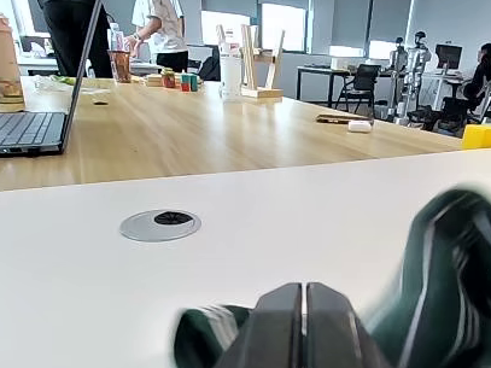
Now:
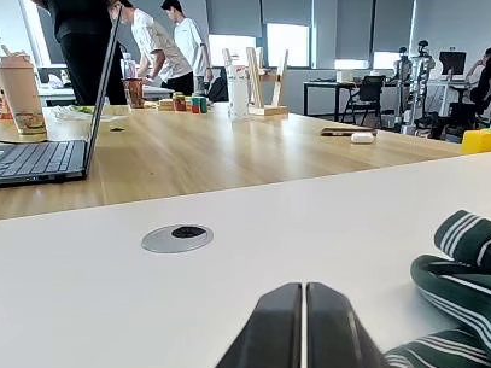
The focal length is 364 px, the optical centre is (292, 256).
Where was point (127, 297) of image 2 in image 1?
[100, 289]
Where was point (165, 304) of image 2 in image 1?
[144, 300]
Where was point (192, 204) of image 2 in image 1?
[178, 187]
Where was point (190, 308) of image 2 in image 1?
[171, 305]
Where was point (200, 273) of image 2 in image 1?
[185, 265]
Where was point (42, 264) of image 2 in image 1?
[5, 248]
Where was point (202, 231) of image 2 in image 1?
[188, 217]
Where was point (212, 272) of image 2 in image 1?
[198, 264]
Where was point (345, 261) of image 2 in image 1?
[344, 257]
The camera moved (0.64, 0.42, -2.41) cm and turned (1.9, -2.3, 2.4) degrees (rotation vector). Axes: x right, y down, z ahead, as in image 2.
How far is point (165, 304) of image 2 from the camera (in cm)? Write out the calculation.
Same point in image 1: (144, 300)
Lens distortion: small
With the camera's turn undone = (144, 300) rotated by (-1.9, 2.3, -2.4) degrees = (162, 317)
Parallax in y = 317 - 304 = 13 px
Pixels from centre = 317 - 256 = 61 px
Depth = (focal length · move down - pixels from centre · move ahead) / parallax = (364 · 0.42 - 61 · (-2.41)) / 13 = (152.88 - (-147.01)) / 13 = 299.89 / 13 = 23.1 cm
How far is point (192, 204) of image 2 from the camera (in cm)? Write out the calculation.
Same point in image 1: (178, 187)
Lens distortion: small
With the camera's turn undone = (178, 187) rotated by (-1.9, 2.3, -2.4) degrees = (192, 205)
Parallax in y = 205 - 204 = 1 px, too small to triangulate
Depth ≈ 38.9 cm
